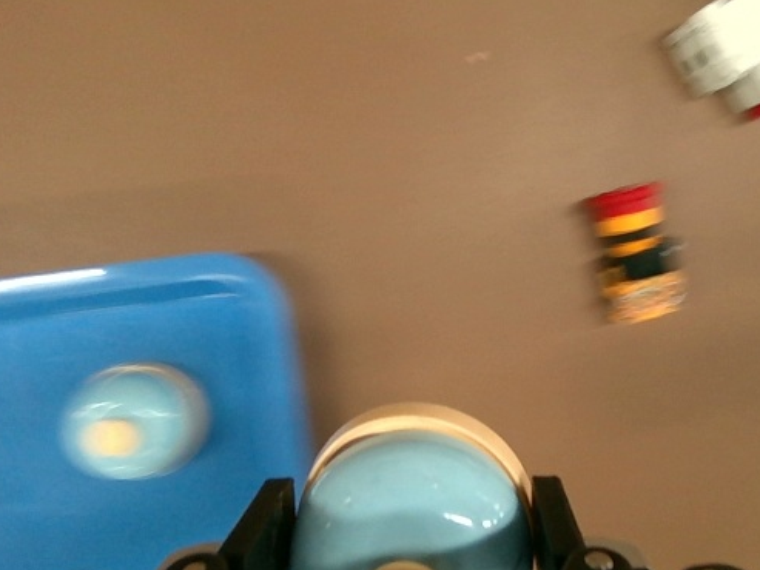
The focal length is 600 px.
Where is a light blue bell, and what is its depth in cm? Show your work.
Pixel: (410, 526)
Opposite edges: (296, 527), (531, 527)
Apparent span = 531 - 296 = 235 px
True span ≈ 5.4 cm
Distance from the camera = focal length * true span / apparent span = 600 * 5.4 / 235 = 13.8 cm
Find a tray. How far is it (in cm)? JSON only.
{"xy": [232, 359], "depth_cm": 34.6}
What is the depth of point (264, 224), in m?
0.347
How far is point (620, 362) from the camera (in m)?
0.372
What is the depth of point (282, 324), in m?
0.320
